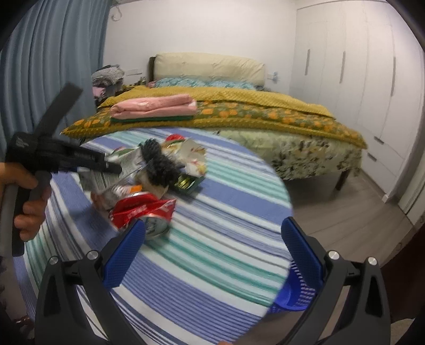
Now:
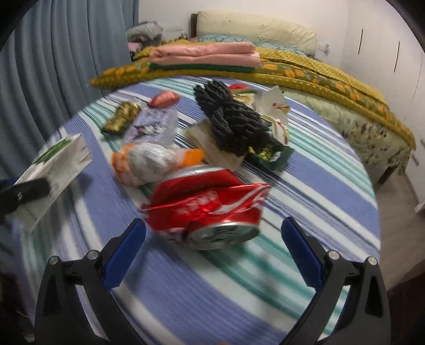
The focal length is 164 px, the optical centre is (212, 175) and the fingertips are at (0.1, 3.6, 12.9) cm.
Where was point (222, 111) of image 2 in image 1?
[152, 161]
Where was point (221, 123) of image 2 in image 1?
[150, 169]
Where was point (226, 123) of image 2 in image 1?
[153, 168]
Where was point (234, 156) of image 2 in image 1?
[161, 188]
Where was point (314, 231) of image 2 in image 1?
[218, 228]
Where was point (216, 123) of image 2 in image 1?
[147, 169]
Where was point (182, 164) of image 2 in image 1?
[129, 193]
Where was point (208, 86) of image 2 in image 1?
[146, 144]
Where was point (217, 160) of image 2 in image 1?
[151, 191]
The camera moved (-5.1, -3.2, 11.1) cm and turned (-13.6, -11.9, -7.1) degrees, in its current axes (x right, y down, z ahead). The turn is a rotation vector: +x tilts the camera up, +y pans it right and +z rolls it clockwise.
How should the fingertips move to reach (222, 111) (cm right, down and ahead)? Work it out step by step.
Same point in image 1: (152, 161)
Lens distortion: too large to triangulate
Depth by eye ≈ 16.3 cm
Right of the camera ≈ 1.1 cm
Down from the camera ≈ -6.8 cm
Offset = (right, down, depth) − fingertips = (1.1, -6.8, 16.3) − (0.1, 3.6, 12.9) = (1.0, -10.4, 3.4) cm
Between the fingers? no
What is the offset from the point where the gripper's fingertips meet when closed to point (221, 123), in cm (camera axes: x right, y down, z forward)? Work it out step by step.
Same point in image 1: (150, 169)
Lens distortion: too large to triangulate
Depth by eye ≈ 15.2 cm
Right of the camera ≈ 0.9 cm
Down from the camera ≈ -5.1 cm
Offset = (right, down, depth) − fingertips = (0.9, -5.1, 15.2) − (0.1, 3.6, 12.9) = (0.8, -8.7, 2.3) cm
Between the fingers? no
